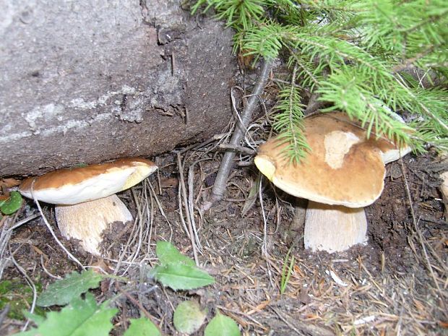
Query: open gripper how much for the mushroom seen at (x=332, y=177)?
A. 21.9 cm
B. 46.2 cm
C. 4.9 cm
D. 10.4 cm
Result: D.
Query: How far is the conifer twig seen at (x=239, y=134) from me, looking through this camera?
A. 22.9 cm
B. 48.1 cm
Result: B.
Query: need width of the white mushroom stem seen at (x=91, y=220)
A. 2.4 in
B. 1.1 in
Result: A.
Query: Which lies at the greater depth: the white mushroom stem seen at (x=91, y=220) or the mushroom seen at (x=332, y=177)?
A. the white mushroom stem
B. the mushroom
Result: A.
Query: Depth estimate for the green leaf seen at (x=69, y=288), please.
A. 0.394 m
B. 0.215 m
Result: A.
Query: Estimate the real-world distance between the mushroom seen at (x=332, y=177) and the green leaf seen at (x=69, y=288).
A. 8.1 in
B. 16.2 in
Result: A.
